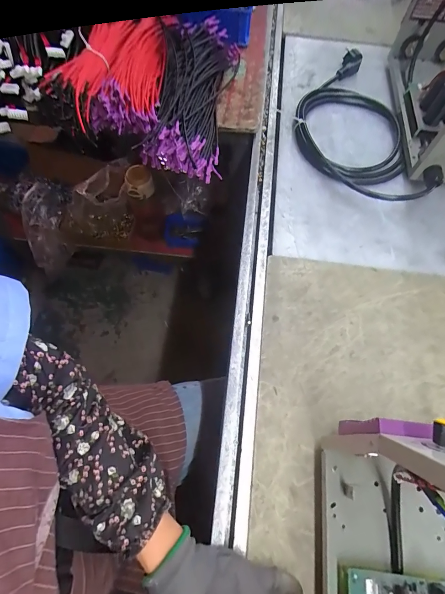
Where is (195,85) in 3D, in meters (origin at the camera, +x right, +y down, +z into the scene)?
(-0.050, -0.397, 0.602)

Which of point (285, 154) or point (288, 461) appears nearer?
point (288, 461)

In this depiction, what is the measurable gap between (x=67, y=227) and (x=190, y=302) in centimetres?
50.3

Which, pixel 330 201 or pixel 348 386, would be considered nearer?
pixel 348 386

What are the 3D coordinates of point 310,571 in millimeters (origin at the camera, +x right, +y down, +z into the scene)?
(93, 291, 339)

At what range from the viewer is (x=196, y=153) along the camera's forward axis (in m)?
0.554

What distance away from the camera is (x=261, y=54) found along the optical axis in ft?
2.378

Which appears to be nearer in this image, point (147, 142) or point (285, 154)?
point (147, 142)

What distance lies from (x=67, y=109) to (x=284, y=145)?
38.3 centimetres

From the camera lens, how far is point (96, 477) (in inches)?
12.31

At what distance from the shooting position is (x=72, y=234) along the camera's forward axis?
101.6 cm

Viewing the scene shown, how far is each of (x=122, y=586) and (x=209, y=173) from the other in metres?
0.647

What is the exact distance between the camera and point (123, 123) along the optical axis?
0.529 meters

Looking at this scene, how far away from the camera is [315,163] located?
22.10 inches

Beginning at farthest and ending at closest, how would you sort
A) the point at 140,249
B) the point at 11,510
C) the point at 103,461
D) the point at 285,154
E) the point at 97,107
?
the point at 140,249 → the point at 285,154 → the point at 97,107 → the point at 103,461 → the point at 11,510

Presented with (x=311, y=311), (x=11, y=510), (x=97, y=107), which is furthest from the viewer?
(x=97, y=107)

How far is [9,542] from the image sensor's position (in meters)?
0.200

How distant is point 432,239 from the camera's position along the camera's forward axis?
524mm

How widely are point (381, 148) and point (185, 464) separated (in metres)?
0.651

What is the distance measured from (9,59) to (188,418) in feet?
2.039

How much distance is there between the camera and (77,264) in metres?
1.274

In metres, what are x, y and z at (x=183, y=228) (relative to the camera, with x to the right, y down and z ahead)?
(-0.131, -0.234, 1.087)

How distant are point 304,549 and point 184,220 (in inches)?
36.18
